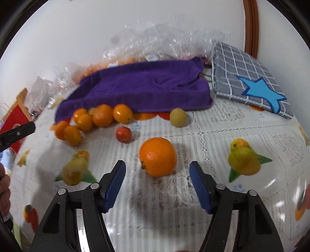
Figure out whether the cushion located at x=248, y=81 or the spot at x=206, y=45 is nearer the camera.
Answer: the cushion located at x=248, y=81
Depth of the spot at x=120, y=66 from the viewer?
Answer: 0.342 m
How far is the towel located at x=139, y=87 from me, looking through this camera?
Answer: 0.272 m
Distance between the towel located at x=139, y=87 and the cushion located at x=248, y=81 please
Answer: 0.292 m
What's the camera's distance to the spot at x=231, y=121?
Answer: 0.176 m
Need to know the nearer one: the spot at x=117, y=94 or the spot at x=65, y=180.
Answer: the spot at x=65, y=180
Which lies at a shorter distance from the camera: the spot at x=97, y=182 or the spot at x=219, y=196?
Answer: the spot at x=219, y=196
